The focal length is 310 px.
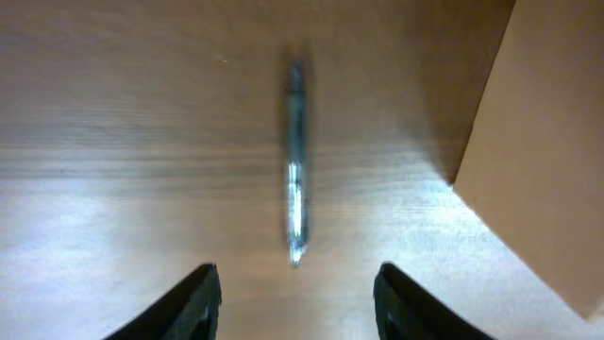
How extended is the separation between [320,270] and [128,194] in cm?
14.5

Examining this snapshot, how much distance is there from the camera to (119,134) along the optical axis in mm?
170

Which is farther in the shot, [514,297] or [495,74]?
[514,297]

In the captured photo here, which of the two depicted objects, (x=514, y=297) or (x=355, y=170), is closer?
(x=355, y=170)

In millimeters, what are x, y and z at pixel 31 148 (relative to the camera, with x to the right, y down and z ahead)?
(-151, -12, 169)

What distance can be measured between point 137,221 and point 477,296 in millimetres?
284

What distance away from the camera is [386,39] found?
15.9 centimetres

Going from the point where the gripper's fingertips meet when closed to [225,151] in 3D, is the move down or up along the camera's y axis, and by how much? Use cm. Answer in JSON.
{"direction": "up", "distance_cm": 4.5}

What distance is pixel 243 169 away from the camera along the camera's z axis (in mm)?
188

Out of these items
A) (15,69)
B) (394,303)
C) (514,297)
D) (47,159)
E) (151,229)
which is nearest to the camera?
(394,303)

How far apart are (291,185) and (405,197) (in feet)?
0.261

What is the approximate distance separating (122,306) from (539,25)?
1.043 ft

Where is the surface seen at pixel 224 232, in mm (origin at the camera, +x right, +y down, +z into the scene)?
(-54, 42, 210)

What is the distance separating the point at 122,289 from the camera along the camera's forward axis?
0.227m

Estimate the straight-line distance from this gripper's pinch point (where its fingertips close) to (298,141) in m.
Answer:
0.100

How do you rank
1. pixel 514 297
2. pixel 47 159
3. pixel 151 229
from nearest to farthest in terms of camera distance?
pixel 47 159, pixel 151 229, pixel 514 297

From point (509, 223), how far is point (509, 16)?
0.107 meters

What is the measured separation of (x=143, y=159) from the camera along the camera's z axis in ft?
0.586

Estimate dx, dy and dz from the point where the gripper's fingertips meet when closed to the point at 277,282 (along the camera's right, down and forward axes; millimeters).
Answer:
(-18, 54, 144)

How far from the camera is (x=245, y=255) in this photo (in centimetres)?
22.2

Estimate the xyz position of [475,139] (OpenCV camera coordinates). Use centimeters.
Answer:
(10.5, -1.9, 18.6)

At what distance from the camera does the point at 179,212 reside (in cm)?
19.8

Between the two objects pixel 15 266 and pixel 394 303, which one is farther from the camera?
pixel 15 266

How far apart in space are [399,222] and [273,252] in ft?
0.308

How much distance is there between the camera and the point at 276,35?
0.503 ft

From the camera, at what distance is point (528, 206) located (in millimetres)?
137

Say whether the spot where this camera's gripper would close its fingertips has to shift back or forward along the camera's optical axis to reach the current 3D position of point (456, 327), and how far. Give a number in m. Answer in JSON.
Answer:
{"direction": "back", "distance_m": 0.038}
